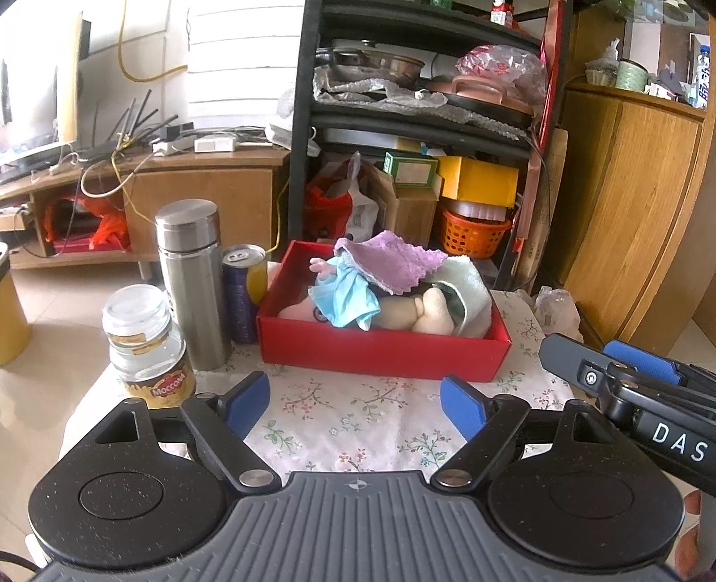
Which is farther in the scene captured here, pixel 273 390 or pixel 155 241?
pixel 155 241

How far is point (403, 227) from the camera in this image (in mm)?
867

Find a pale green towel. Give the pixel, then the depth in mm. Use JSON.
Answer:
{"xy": [468, 286], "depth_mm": 388}

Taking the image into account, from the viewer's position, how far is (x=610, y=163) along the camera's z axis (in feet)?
2.121

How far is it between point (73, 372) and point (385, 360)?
2.502 ft

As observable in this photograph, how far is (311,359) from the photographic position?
0.370m

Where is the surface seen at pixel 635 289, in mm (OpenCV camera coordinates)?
(650, -29, 584)

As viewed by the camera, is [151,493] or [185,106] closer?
[151,493]

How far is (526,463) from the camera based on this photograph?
0.198ft

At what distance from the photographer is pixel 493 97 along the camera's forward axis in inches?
22.29

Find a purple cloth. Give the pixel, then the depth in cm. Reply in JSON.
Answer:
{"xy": [394, 262], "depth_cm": 37.8}

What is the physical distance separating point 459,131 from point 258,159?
444 millimetres

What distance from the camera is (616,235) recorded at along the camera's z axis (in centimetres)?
64.9

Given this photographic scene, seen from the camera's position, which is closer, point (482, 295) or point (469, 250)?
point (482, 295)

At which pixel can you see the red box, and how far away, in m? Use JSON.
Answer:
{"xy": [381, 354], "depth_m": 0.360}

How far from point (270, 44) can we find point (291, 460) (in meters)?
1.029

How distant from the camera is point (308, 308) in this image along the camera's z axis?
0.371 m

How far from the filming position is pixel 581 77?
724mm

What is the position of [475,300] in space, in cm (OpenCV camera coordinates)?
(13.4, -0.2, 36.4)

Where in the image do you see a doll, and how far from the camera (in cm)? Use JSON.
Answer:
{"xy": [397, 313], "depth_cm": 34.8}

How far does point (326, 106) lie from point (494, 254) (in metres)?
0.645

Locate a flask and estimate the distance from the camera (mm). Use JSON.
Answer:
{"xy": [193, 277], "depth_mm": 286}
